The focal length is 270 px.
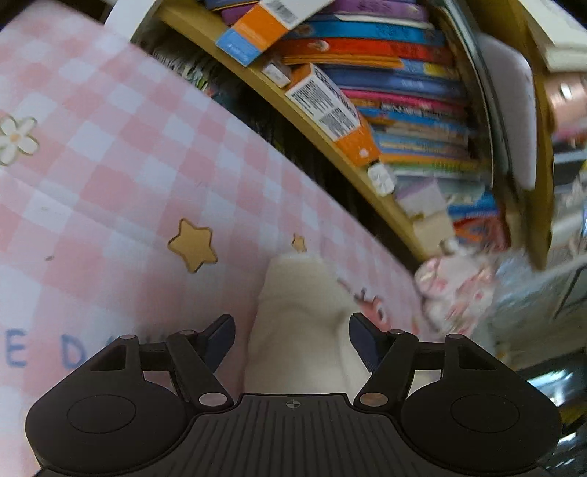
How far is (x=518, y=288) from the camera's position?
22.98 inches

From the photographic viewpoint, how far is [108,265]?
0.389 ft

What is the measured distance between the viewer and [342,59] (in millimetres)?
256

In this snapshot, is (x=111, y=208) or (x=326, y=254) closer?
(x=111, y=208)

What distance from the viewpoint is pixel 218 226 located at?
0.19 meters

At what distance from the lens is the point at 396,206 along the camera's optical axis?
44.0 centimetres

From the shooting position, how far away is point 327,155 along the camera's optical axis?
12.41 inches

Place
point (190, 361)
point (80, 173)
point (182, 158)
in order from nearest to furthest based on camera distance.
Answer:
point (190, 361)
point (80, 173)
point (182, 158)

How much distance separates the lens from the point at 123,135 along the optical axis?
145 mm

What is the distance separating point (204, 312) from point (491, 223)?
628 mm

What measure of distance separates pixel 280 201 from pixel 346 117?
0.13m

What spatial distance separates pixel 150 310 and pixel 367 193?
0.32m

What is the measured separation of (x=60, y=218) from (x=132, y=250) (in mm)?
46

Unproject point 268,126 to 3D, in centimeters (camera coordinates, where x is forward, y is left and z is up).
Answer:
(36.2, 3.8, 18.1)

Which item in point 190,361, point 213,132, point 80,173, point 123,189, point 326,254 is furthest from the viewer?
point 326,254

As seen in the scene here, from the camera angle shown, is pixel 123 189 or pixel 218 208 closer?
pixel 123 189

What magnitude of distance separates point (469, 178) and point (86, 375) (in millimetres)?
548

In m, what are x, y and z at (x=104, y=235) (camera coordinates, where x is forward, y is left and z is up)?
(0.121, 0.102, 0.010)

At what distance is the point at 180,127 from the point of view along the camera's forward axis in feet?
0.62

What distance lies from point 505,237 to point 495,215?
0.13 metres

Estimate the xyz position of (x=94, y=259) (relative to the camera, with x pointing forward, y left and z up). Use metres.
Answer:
(0.113, 0.102, -0.003)

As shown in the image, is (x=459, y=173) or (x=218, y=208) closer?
(x=218, y=208)

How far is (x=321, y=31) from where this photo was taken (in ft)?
0.77
